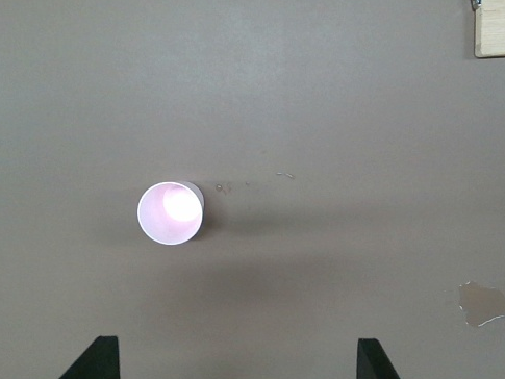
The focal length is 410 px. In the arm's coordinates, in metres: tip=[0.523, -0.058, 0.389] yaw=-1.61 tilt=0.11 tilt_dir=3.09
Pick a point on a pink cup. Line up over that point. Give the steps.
Pink cup: pixel (171, 208)
Going straight down, the gripper lands at: (258, 183)
Gap right in the image ≈ -0.120 m
Gap up in the image ≈ -0.031 m
Image right, in the arm's axes = (cos(yaw), sin(yaw)) = (cos(-1.61), sin(-1.61)) = (-0.039, -0.999)
Image up, in the arm's axes = (-sin(yaw), cos(yaw)) = (0.999, -0.039)
Move = gap right × image right + gap up × image up = -0.120 × (-0.039, -0.999) + (-0.031) × (0.999, -0.039) = (-0.026, 0.121) m
New position = tip + move = (0.523, -0.058) + (-0.026, 0.121) = (0.497, 0.063) m
Length of the move = √((-0.026)² + 0.121²) = 0.124 m
Lined up to begin with (within 0.02 m)? 0.124 ≥ 0.02, so no
